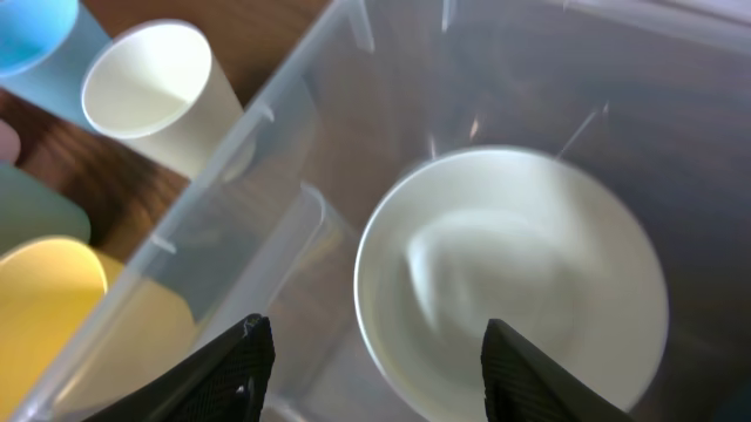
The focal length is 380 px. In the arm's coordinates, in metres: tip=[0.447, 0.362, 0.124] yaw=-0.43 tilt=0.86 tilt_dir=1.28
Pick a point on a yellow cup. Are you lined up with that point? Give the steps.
Yellow cup: pixel (59, 274)
Going straight down, the gripper lands at: (398, 360)
Gap right in the picture ≈ -0.167 m
Gap up in the picture ≈ 0.038 m
Picture right, in the arm's axes = (cos(yaw), sin(yaw)) = (cos(-0.43), sin(-0.43)) = (0.909, -0.417)
Picture up, in the arm's axes = (-sin(yaw), cos(yaw)) = (0.417, 0.909)
Move = gap right × picture right + gap up × picture up = -0.167 × (0.909, -0.417) + 0.038 × (0.417, 0.909) = (-0.136, 0.104) m
New position = tip + move = (0.447, 0.362) + (-0.136, 0.104) = (0.311, 0.466) m
Length of the move = √((-0.136)² + 0.104²) = 0.171 m
Lined up (within 0.02 m)? 0.171 ≥ 0.02, so no
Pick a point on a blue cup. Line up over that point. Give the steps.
Blue cup: pixel (35, 80)
Going straight down, the gripper lands at: (398, 360)
Gap right in the picture ≈ -0.210 m
Gap up in the picture ≈ 0.153 m
Picture right, in the arm's axes = (cos(yaw), sin(yaw)) = (cos(-0.43), sin(-0.43)) = (0.909, -0.417)
Picture up, in the arm's axes = (-sin(yaw), cos(yaw)) = (0.417, 0.909)
Move = gap right × picture right + gap up × picture up = -0.210 × (0.909, -0.417) + 0.153 × (0.417, 0.909) = (-0.127, 0.227) m
New position = tip + move = (0.447, 0.362) + (-0.127, 0.227) = (0.320, 0.589) m
Length of the move = √((-0.127)² + 0.227²) = 0.260 m
Lined up before the move (within 0.02 m)? 0.260 ≥ 0.02, so no
